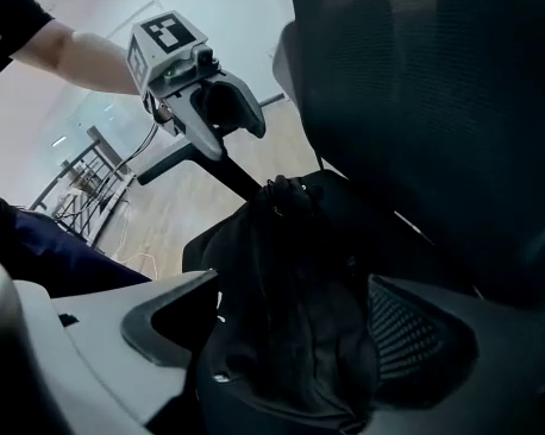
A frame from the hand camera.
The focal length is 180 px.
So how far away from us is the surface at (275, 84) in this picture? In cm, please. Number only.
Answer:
210.5
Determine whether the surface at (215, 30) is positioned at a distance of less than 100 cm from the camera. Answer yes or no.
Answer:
no
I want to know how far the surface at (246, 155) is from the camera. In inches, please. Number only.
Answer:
63.6
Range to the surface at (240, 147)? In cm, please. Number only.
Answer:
176.6
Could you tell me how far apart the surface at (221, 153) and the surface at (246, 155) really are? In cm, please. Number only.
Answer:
154.0
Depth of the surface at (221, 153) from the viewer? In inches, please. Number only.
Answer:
6.9
